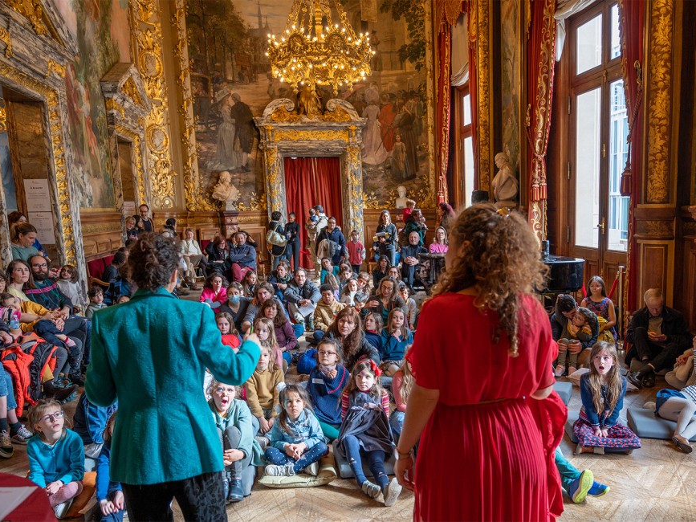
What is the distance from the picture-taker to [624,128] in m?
6.43

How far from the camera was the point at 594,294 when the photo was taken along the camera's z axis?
5.29 meters

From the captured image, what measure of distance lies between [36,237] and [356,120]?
858 centimetres

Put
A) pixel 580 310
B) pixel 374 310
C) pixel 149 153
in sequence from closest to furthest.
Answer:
pixel 580 310
pixel 374 310
pixel 149 153

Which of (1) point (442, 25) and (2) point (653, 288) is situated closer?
(2) point (653, 288)

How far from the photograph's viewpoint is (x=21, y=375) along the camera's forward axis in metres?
4.22

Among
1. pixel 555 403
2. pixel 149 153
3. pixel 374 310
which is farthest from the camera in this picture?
pixel 149 153

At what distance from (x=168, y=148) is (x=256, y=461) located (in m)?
10.4

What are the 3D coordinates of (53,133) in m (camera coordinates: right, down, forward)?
(-4.15, -1.80, 6.86)

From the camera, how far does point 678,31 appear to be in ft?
16.1

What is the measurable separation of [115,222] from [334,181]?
6.27 m

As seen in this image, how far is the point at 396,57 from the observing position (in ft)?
42.8

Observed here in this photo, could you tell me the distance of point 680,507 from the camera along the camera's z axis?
2714 millimetres

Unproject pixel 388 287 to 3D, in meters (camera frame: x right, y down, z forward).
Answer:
(0.50, 0.33, 5.91)

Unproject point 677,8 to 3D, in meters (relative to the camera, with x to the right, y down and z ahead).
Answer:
(3.43, -2.63, 4.86)

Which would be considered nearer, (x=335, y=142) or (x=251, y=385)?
(x=251, y=385)

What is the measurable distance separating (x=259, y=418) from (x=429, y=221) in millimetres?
10536

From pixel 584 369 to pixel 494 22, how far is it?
7182mm

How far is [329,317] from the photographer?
6.42 m

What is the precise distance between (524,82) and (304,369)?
6.23 metres

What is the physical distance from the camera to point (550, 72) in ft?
23.7

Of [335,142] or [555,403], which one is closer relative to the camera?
[555,403]

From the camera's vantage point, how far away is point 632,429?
370cm
